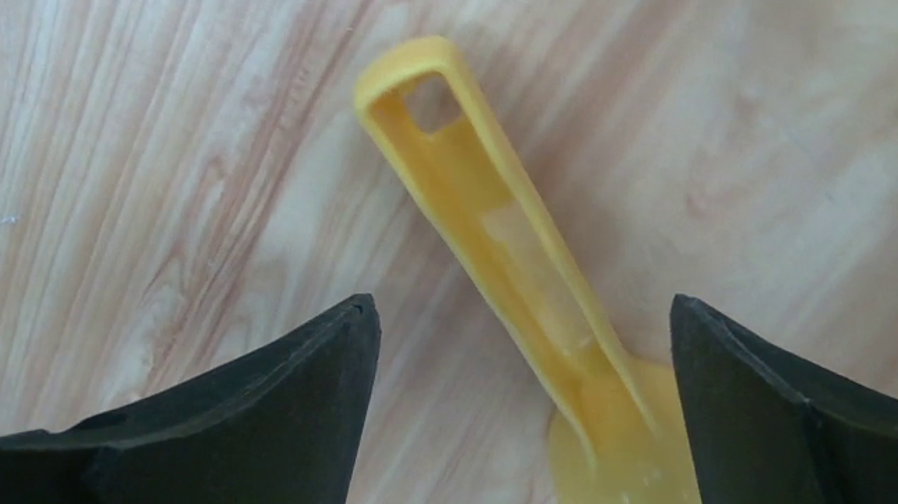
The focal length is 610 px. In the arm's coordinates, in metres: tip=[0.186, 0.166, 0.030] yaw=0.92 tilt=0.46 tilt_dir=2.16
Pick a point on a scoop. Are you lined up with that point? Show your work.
Scoop: pixel (496, 230)
Where the gripper would land: (499, 313)
Error right in the picture ≈ 0.001 m
Error up in the picture ≈ 0.016 m
Picture right, in the arm's axes = (cos(yaw), sin(yaw)) = (cos(0.92), sin(0.92)) = (0.606, 0.796)
Picture up, in the arm's axes = (-sin(yaw), cos(yaw)) = (-0.796, 0.606)
Move = error right × picture right + error up × picture up = 0.001 × (0.606, 0.796) + 0.016 × (-0.796, 0.606) = (-0.012, 0.010) m
New position = tip + move = (0.186, 0.166) + (-0.012, 0.010) = (0.174, 0.176) m
Distance to move = √((-0.012)² + 0.010²) = 0.016 m
Lined up (within 0.02 m)? 0.016 < 0.02, so yes
